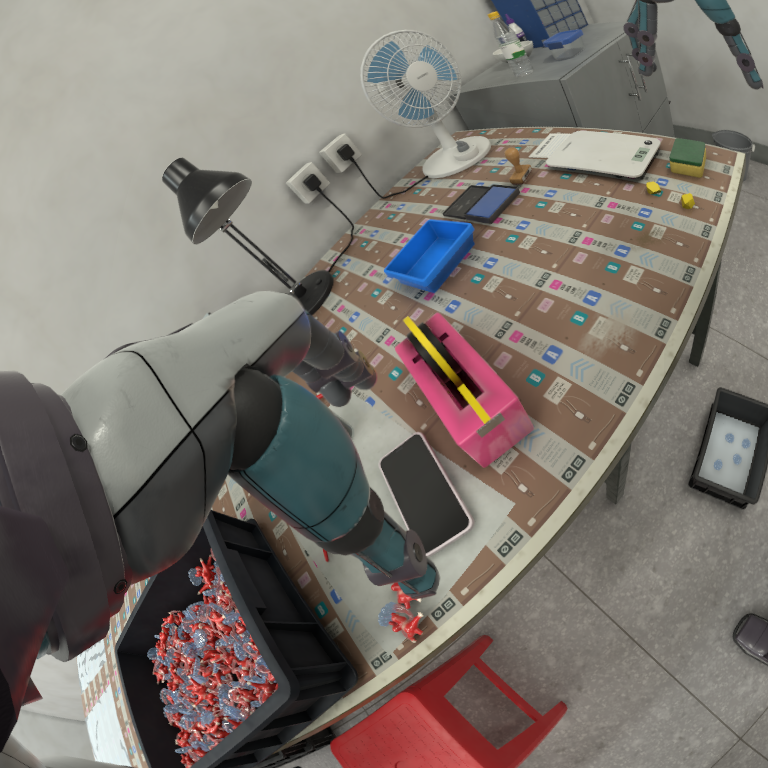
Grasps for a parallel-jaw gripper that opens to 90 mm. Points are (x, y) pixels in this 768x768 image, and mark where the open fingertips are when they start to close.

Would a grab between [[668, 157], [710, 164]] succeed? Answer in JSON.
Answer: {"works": true}

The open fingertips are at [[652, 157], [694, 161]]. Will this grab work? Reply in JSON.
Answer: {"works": false, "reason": "finger_hits_object"}

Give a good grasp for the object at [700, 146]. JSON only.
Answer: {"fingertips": [[668, 162], [708, 168]]}

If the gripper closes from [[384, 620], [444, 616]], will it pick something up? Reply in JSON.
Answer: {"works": true}

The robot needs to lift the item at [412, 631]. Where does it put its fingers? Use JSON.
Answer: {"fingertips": [[405, 603], [418, 645]]}

